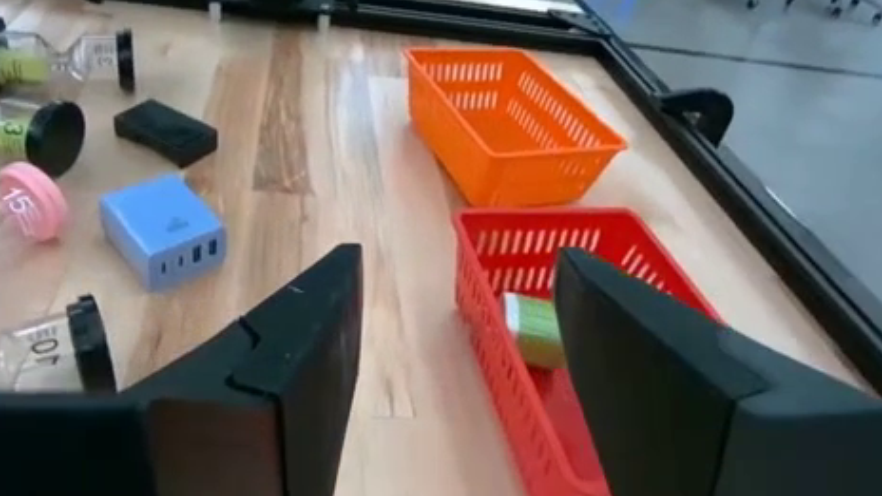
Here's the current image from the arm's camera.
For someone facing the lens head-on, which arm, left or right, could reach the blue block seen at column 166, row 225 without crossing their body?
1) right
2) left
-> 1) right
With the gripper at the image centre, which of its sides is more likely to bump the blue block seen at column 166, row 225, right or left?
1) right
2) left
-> 2) left
